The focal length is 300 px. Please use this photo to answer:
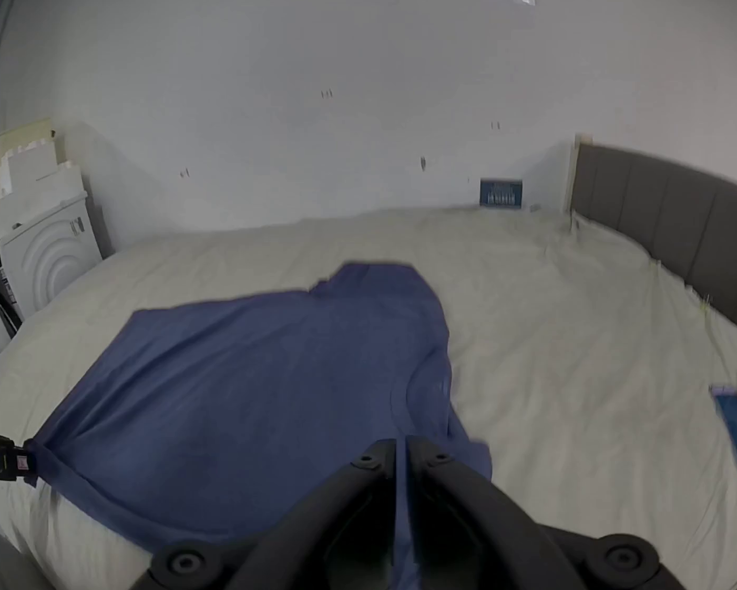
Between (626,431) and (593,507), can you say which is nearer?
(593,507)

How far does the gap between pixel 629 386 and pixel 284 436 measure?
17.51 inches

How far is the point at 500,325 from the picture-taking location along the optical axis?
1.397ft

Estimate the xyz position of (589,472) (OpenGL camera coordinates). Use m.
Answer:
(0.222, -0.182, -0.211)

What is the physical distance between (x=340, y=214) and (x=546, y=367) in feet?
3.172

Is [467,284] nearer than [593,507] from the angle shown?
No

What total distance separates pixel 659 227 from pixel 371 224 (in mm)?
833

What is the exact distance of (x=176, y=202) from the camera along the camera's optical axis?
1138mm

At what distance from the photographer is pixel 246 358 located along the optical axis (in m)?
0.420

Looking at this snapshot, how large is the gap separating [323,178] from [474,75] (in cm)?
68.1

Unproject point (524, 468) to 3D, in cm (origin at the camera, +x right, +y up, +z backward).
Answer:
(15.3, -17.4, -23.8)

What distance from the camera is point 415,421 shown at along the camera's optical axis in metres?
0.305

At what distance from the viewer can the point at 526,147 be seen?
95.5 centimetres

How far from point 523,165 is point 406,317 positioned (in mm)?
933

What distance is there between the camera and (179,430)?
0.311m

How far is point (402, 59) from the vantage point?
0.843 meters

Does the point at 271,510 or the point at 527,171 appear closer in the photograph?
the point at 271,510

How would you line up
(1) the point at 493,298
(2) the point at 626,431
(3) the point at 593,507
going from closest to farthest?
(3) the point at 593,507 < (2) the point at 626,431 < (1) the point at 493,298

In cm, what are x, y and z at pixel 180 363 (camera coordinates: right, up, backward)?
(-30.6, -10.4, -41.6)

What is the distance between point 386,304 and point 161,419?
38.9 centimetres

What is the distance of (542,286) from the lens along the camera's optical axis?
50.6 centimetres

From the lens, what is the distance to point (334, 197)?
111.3 centimetres

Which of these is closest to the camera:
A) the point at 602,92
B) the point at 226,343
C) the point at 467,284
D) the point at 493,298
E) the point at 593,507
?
the point at 593,507
